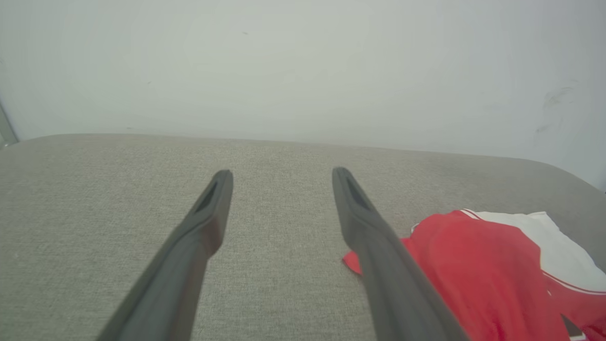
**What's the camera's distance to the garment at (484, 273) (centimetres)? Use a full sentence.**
The garment at (484, 273) has a depth from the camera of 19.8 centimetres.

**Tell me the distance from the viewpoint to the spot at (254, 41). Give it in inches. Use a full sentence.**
The spot at (254, 41) lies at roughly 19.7 inches from the camera.

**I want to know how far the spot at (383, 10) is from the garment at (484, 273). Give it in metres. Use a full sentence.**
The 3D distance between the spot at (383, 10) and the garment at (484, 273) comes to 0.508 metres.

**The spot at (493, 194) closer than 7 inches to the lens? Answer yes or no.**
No.

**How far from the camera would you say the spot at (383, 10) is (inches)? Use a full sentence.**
From where the picture was taken, the spot at (383, 10) is about 19.7 inches away.

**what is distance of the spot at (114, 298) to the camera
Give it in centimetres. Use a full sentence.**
The range from the camera to the spot at (114, 298) is 18.8 centimetres.

